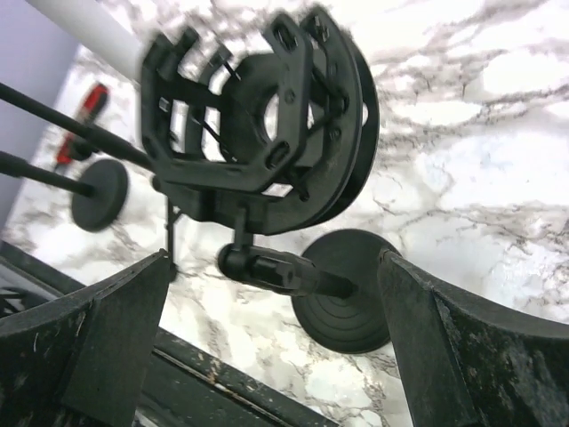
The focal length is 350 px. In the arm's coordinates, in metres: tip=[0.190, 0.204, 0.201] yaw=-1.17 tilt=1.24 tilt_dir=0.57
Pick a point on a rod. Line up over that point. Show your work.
Rod: at (14, 166)
Spot straight below the gripper: (284, 265)
Error right in the picture: about -0.371 m
Error up in the picture: about 0.157 m
Picture right, in the arm's axes = (cos(yaw), sin(yaw)) = (cos(-1.17), sin(-1.17)) = (0.390, -0.921)
Picture up, in the arm's axes = (-sin(yaw), cos(yaw)) = (0.921, 0.390)
Move = error right * picture right + error up * picture up = -0.371 * (0.390, -0.921) + 0.157 * (0.921, 0.390) = (0.000, 0.403) m
Target = tip + move = (0.190, 0.204) + (0.000, 0.403) = (0.190, 0.607) m
Length of the move = sqrt(0.000^2 + 0.403^2) = 0.403 m
Lined up before the move (within 0.02 m)? 0.403 >= 0.02, so no
